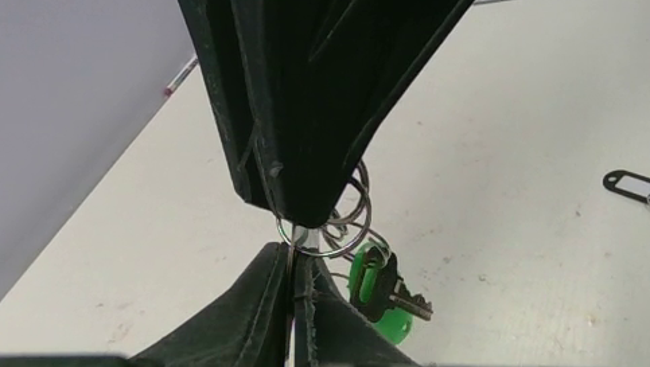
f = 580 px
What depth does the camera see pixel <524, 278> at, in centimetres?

42.3 centimetres.

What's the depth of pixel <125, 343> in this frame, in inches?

20.7 inches.

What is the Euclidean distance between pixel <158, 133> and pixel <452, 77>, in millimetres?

405 millimetres.

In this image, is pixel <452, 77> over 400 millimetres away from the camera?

Yes.

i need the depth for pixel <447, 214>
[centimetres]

49.6 centimetres.

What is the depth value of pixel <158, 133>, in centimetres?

79.9 centimetres.

